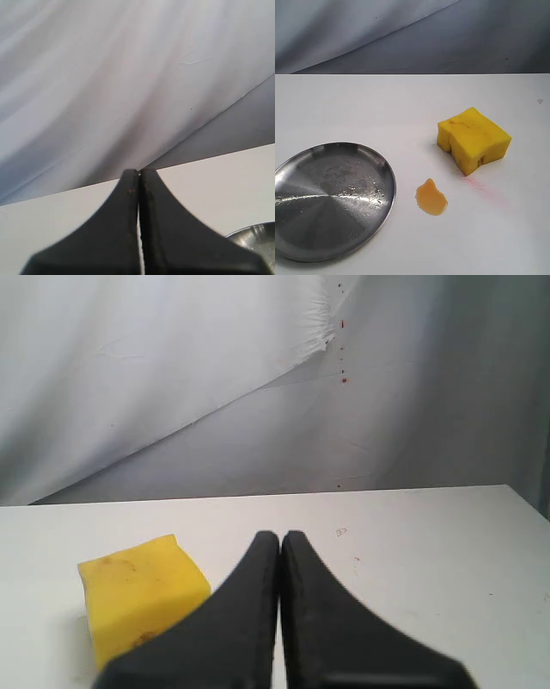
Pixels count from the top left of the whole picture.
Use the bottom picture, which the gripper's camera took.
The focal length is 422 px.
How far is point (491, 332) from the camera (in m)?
0.789
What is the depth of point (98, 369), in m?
0.831
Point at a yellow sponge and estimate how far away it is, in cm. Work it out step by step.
Pixel: (141, 599)
Opposite edges: (89, 617), (188, 556)
Size in pixels = sqrt((188 - 89)**2 + (617 - 556)**2) = 116 px
Physical size ~ 10.7 cm
Distance = focal length * physical size / size in pixels = 422 * 10.7 / 116 = 38.9 cm
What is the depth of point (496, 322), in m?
0.782
